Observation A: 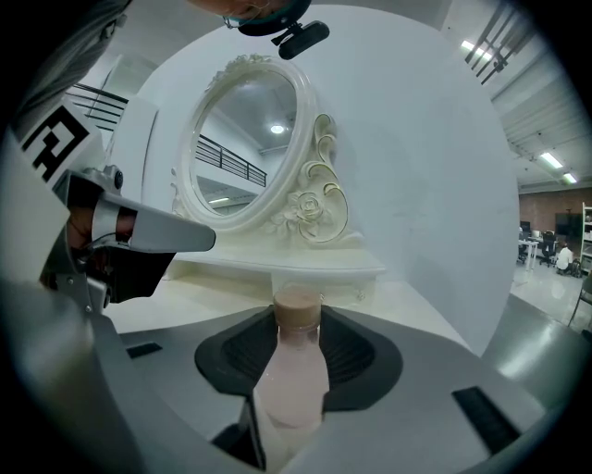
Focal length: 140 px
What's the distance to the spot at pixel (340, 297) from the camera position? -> Approximately 7.4 in.
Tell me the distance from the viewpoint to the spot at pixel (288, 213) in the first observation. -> Approximately 12.7 in.
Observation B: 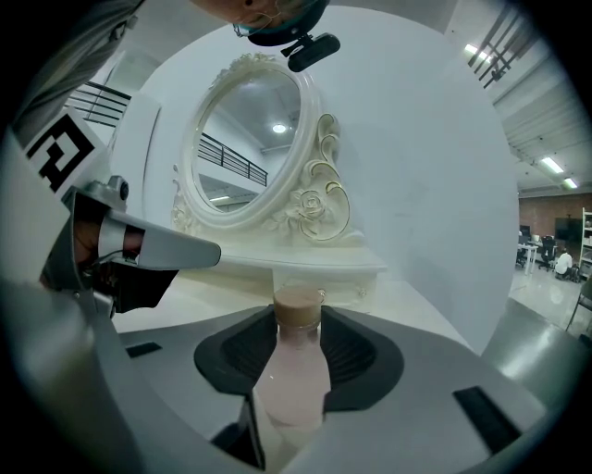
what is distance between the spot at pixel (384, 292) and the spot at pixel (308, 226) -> Approximately 8.6 in.
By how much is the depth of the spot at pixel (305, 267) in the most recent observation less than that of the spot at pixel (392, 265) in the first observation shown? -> 4.3 in.
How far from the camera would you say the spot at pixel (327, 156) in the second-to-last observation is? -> Approximately 11.3 in.
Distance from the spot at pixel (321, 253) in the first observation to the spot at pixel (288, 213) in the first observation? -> Approximately 4.8 in.
